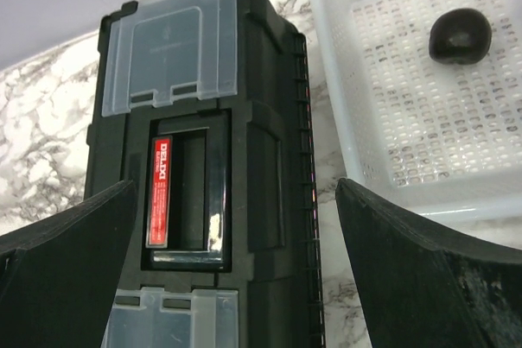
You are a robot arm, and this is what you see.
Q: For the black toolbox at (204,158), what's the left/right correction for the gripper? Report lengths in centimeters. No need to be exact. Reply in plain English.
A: The off-center distance of the black toolbox at (204,158) from the gripper centerline is 3 cm to the left.
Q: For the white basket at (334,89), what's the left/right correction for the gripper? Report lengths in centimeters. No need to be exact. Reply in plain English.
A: The off-center distance of the white basket at (334,89) from the gripper centerline is 10 cm to the right.
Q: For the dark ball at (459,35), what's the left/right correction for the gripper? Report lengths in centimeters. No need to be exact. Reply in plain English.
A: The off-center distance of the dark ball at (459,35) from the gripper centerline is 23 cm to the right.
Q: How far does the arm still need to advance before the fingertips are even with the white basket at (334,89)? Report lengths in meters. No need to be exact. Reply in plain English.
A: The fingertips would draw even with the white basket at (334,89) after a forward move of 0.19 m.
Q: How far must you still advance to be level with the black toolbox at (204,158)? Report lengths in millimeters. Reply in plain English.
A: Looking down the gripper's axis, the fingertips are behind the black toolbox at (204,158) by 89 mm.
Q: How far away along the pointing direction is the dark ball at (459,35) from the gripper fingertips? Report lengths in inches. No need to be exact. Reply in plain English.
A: The forward offset of the dark ball at (459,35) from the gripper's fingertips along the gripper's axis is 9 in.
